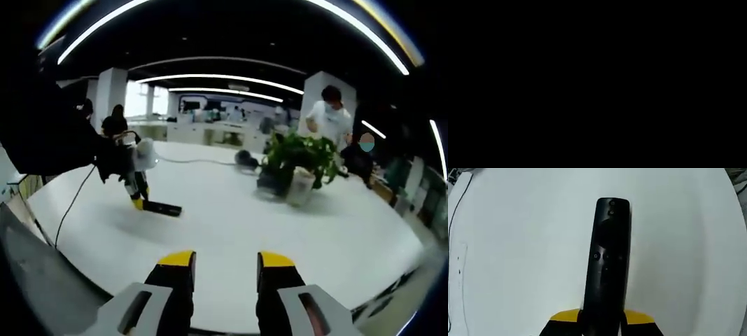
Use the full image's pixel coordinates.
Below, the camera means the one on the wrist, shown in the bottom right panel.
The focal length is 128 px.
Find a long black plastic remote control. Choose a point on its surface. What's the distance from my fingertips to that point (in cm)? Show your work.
Where the fingertips would meet: at (600, 295), depth ≈ 12.4 cm
Long black plastic remote control: at (606, 266), depth ≈ 11.4 cm
Ahead = object depth - fingertip depth = 11.4 - 12.4 = -1.0 cm
Right of the fingertips ≈ 0.5 cm
Down from the fingertips ≈ -3.2 cm
Straight-line distance = sqrt(ahead^2 + right^2 + down^2) = sqrt((-1.0)^2 + 0.5^2 + (-3.2)^2) = 3.4 cm
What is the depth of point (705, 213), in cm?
14.3
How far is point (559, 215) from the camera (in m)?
0.15
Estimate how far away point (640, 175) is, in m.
0.16
